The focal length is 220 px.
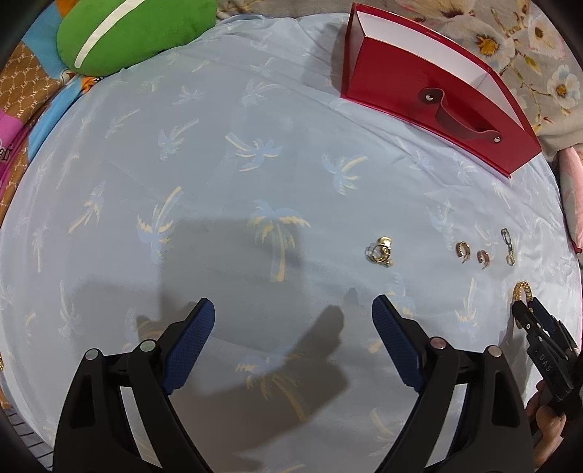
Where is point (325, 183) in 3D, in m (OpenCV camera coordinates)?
(0.027, -0.041, 0.173)

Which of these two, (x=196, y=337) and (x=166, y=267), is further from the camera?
(x=166, y=267)

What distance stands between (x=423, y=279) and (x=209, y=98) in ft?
0.90

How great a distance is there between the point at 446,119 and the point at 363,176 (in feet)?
0.44

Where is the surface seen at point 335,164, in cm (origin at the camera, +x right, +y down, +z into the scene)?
(3.7, -6.1, 18.2)

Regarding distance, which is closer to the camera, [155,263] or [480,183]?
[155,263]

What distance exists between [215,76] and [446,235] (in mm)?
317

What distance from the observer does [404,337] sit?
0.08m

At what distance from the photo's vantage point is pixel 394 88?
197mm

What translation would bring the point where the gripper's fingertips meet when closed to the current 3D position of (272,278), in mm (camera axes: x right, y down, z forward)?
(-12, -8, 9)

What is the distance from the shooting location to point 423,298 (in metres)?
0.14

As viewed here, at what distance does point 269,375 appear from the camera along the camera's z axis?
0.382 feet

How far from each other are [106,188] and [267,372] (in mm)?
200

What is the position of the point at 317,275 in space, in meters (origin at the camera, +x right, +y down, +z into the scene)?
(0.017, 0.026, 0.144)

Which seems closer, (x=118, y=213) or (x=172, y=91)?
(x=118, y=213)

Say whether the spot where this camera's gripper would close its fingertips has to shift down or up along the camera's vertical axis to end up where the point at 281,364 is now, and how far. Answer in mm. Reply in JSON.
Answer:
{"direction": "down", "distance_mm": 43}

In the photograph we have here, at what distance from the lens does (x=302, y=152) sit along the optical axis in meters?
0.18

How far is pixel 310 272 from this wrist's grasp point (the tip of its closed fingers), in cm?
2.2

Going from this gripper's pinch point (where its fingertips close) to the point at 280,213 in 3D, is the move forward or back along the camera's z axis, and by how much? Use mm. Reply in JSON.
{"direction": "forward", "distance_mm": 27}

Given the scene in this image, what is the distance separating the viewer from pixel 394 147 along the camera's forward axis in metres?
0.20

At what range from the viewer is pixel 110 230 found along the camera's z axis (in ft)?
0.45

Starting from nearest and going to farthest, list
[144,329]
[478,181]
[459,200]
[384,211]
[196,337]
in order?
[196,337], [144,329], [384,211], [459,200], [478,181]

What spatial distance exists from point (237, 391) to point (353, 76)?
1.009 ft

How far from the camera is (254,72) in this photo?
0.23 m

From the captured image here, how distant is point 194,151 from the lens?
0.17 m

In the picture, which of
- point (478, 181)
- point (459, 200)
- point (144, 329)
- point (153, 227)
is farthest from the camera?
point (478, 181)

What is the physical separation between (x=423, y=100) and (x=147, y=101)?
336 mm
